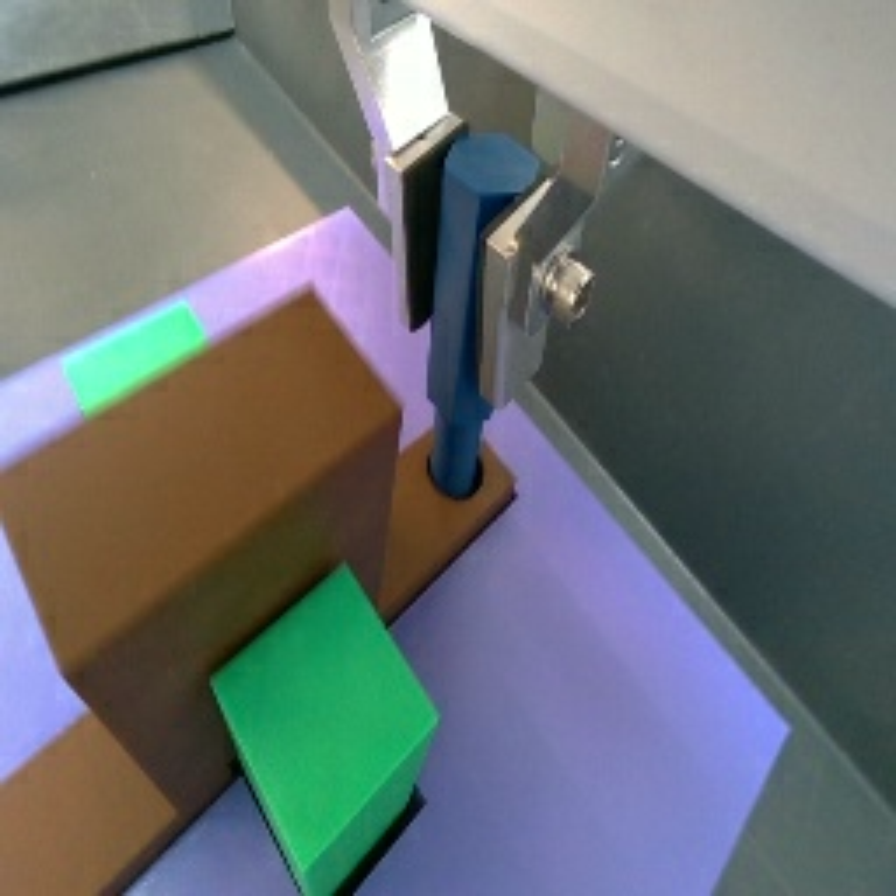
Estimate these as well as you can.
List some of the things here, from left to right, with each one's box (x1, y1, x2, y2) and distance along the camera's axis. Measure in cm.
brown block: [0, 298, 399, 816], 8.1 cm
brown block: [0, 718, 175, 896], 12.2 cm
purple board: [0, 214, 788, 896], 15.9 cm
green block: [63, 301, 206, 416], 12.4 cm
green block: [214, 567, 438, 896], 9.7 cm
brown block: [378, 434, 514, 623], 17.2 cm

